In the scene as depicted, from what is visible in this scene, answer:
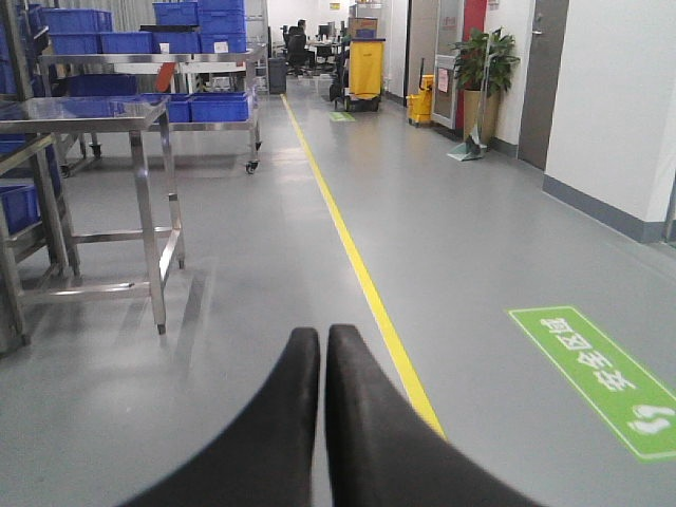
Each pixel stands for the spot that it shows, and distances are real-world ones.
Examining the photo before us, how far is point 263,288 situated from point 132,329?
54.2 centimetres

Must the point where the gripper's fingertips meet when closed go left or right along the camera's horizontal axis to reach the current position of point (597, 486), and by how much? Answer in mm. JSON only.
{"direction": "right", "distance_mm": 634}

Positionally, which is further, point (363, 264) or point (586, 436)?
point (363, 264)

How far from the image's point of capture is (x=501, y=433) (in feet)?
4.615

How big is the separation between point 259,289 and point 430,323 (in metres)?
0.727

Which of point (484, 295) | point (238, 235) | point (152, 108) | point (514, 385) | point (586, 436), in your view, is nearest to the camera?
point (586, 436)

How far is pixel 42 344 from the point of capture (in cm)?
183.0

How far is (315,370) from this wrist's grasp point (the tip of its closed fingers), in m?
0.028

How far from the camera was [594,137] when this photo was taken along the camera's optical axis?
2.970 meters

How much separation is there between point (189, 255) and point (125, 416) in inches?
46.13

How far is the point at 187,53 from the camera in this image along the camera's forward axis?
3.866 meters

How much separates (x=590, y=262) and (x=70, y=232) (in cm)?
234.6

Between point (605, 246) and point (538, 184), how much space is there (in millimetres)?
1112

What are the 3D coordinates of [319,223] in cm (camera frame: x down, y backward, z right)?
(-3.9, -294.7, -4.6)

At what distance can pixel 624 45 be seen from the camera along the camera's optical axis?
8.864 feet

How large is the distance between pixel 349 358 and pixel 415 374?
1.638 m

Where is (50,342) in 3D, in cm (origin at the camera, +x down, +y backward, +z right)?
(39.3, -183.7, -97.0)

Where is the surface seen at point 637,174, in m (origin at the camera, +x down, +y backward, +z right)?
(-0.282, -2.671, 1.568)

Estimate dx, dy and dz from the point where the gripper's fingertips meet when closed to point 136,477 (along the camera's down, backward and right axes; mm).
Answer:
(577, -1168, -468)

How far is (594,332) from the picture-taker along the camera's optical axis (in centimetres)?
187.5

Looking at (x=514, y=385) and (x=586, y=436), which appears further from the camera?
(x=514, y=385)

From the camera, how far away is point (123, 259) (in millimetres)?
2500

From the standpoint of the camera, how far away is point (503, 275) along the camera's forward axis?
7.574 feet

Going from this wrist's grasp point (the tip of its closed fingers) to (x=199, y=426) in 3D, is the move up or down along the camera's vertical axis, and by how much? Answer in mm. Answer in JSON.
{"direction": "down", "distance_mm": 512}

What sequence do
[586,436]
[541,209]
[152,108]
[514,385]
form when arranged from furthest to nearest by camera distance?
1. [541,209]
2. [152,108]
3. [514,385]
4. [586,436]

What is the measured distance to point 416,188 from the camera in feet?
11.742

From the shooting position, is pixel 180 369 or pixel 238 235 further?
pixel 238 235
